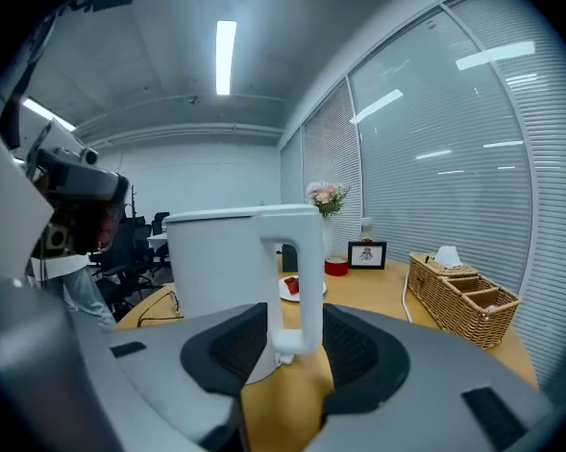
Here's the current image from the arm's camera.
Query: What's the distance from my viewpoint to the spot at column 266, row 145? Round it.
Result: 316 cm.
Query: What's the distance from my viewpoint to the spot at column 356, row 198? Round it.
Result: 115 cm.
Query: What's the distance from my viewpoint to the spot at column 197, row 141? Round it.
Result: 279 cm.
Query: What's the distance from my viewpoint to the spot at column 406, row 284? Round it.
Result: 33 cm.
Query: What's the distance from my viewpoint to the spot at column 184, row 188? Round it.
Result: 276 cm.
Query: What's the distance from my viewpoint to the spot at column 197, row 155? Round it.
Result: 280 cm.
